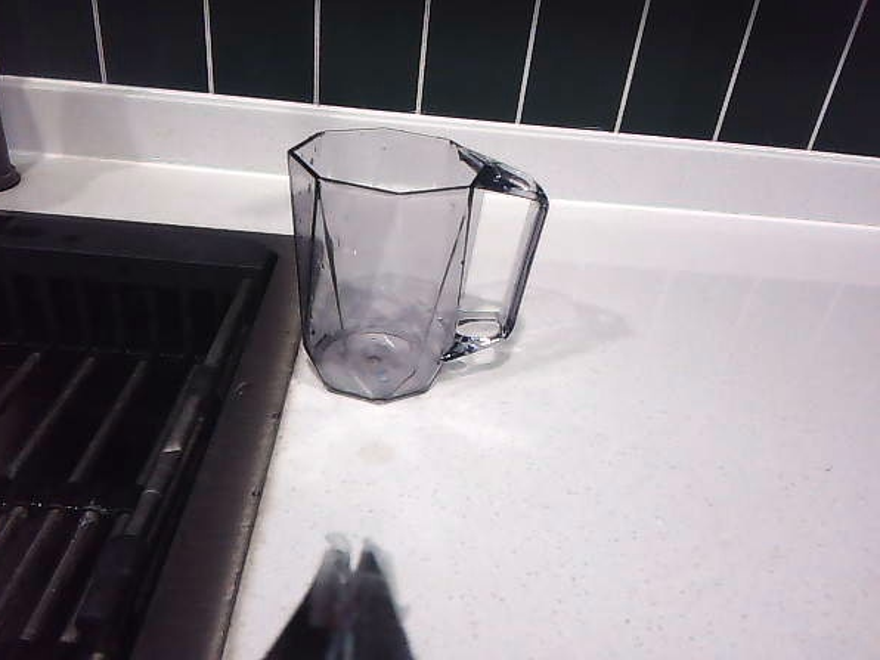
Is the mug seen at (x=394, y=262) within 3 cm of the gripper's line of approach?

no

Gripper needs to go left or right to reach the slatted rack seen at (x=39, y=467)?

left

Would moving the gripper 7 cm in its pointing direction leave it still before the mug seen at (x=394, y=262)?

yes

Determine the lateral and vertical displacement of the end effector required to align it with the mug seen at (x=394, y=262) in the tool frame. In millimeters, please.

3 to the left, then 43 down

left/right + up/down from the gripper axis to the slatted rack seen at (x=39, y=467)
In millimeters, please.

181 to the left, then 161 down

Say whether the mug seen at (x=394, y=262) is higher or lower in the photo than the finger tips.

higher

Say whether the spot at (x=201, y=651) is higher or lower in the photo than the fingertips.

lower

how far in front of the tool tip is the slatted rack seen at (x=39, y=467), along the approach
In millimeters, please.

176

